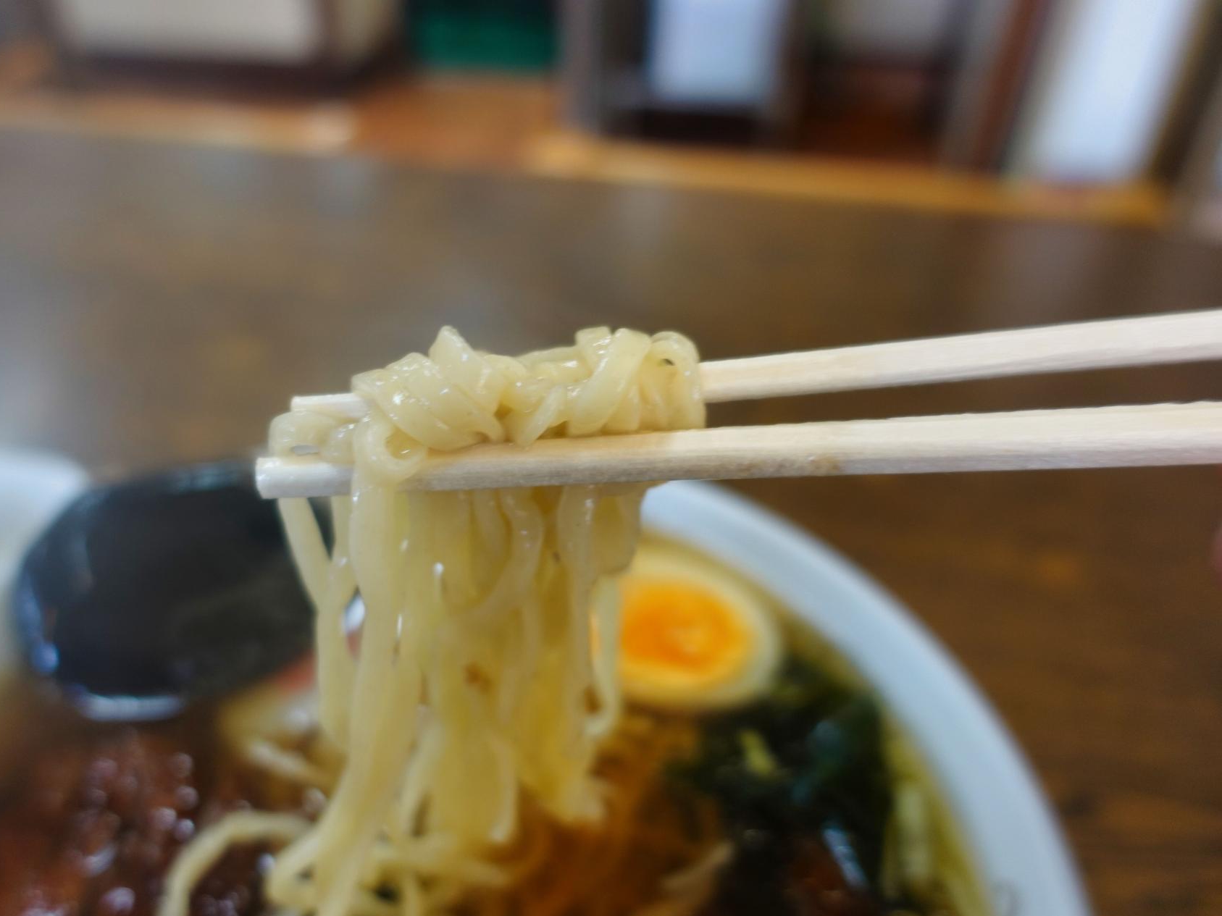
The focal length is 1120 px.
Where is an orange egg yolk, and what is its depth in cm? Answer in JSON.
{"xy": [680, 631], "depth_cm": 25.4}
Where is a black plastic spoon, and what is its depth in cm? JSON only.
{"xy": [161, 593], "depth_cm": 25.3}
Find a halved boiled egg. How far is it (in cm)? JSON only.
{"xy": [692, 632], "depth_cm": 25.3}
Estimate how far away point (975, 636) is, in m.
0.254
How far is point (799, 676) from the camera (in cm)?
23.8
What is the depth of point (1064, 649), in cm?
25.0
